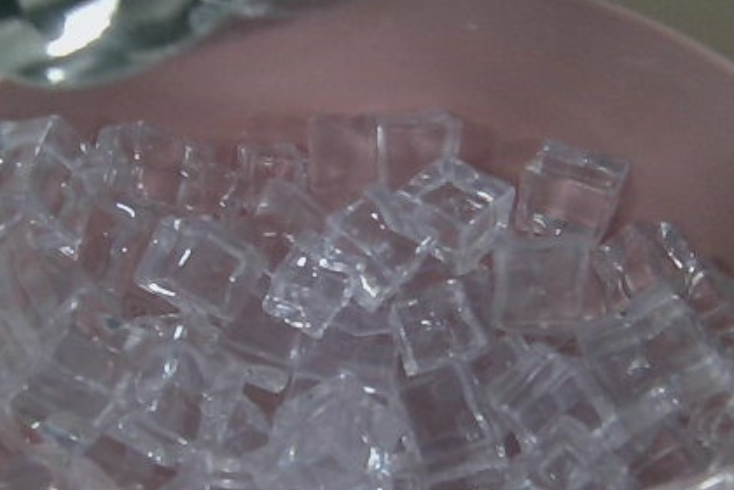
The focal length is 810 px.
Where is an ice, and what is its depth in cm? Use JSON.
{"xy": [568, 193], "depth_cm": 22.1}
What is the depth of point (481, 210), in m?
0.218
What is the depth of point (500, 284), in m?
0.208
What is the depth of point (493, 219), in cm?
21.6
